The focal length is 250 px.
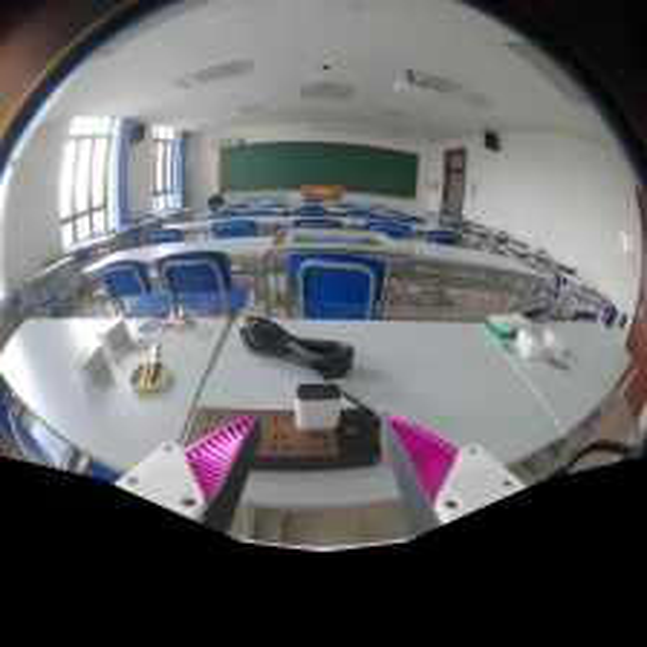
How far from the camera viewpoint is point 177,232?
1.671 metres

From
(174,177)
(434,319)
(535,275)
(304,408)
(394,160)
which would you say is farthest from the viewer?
(394,160)

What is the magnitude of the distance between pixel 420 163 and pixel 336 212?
5246 mm

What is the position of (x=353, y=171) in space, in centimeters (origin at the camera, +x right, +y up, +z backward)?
(80.0, 403.0, -587.8)

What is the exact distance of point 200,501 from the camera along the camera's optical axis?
0.196ft

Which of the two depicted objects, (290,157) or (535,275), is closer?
(535,275)

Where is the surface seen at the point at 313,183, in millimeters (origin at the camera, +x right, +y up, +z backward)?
(-277, 3665, -5954)

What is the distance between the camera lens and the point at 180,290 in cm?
106.7

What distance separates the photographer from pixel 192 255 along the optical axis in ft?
3.122

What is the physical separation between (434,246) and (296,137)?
608.7 centimetres

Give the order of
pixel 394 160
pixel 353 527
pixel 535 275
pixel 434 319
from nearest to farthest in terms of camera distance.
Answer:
pixel 353 527
pixel 535 275
pixel 434 319
pixel 394 160

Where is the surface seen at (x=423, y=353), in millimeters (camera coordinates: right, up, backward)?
(193, -61, -464)

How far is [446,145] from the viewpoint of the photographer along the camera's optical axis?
16.407 ft

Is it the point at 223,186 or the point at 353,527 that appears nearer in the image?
the point at 353,527

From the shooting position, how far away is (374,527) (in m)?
0.738

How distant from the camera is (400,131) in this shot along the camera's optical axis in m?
5.179

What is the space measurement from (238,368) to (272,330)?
9.0 cm

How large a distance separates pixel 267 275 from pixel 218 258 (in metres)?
0.355

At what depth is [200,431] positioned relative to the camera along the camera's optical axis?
0.817 feet

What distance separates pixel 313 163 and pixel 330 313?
6135mm

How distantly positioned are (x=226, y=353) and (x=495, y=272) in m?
1.413

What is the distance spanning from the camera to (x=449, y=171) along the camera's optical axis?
5.263 meters

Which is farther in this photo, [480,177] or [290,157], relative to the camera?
[290,157]
